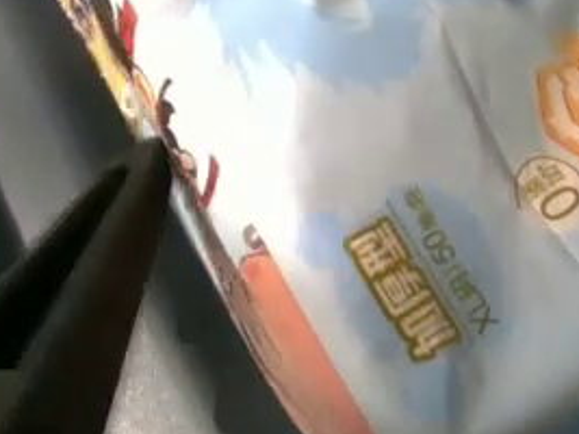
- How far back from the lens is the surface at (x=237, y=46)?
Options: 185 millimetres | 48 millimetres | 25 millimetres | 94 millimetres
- 94 millimetres
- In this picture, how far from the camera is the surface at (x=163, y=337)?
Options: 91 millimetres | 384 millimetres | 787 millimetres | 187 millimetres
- 187 millimetres
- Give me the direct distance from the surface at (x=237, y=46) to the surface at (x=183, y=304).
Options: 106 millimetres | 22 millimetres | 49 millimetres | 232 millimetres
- 106 millimetres
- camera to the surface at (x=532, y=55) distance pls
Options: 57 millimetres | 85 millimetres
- 85 millimetres
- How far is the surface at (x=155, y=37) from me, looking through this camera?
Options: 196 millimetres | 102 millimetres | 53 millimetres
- 102 millimetres
